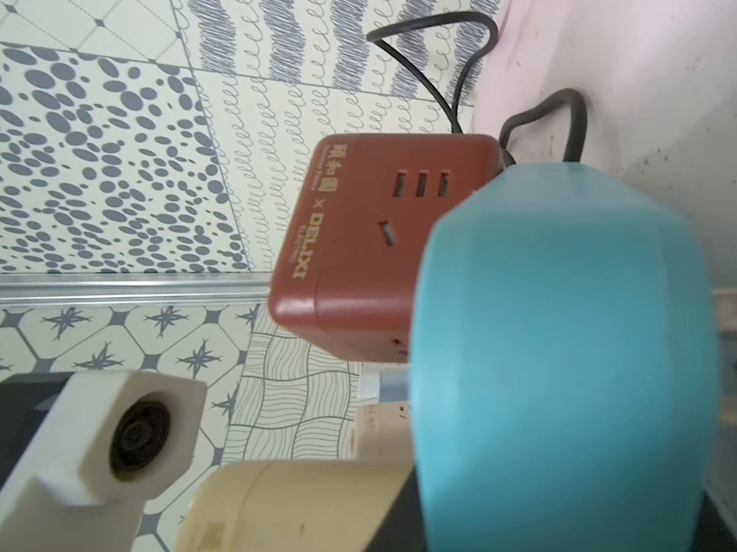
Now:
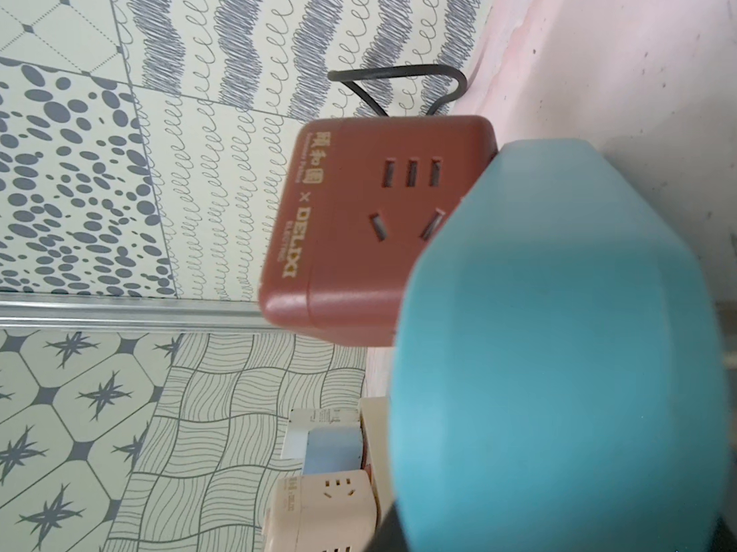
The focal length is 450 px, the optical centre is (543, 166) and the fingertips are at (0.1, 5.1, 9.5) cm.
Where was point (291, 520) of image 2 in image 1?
[373, 436]
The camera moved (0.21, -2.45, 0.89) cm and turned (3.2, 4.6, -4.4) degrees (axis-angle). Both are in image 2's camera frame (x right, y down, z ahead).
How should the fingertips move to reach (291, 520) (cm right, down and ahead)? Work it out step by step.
In image 1: (373, 436)
Lens distortion: small
Without the rotation = (373, 436) rotated by (-3.2, -4.6, 4.4) degrees = (300, 466)
Shift in y = 466 − 520 = -54 px
Pixels from centre = 466 − 166 = 300 px
Depth = (focal length × move down − pixels from centre × move ahead) / shift = (450 × (-2.45) − 300 × 0.89) / (-54) = (-1102.5 − 267) / (-54) = -1369.5 / (-54) = 25.4 cm
Right of the camera ≈ -14.3 cm
Down from the camera ≈ 18.7 cm
Offset = (right, down, depth) − fingertips = (-14.3, 18.7, 25.4) − (0.1, 5.1, 9.5) = (-14.4, 13.6, 15.9) cm
Is that point where the fingertips would close? no
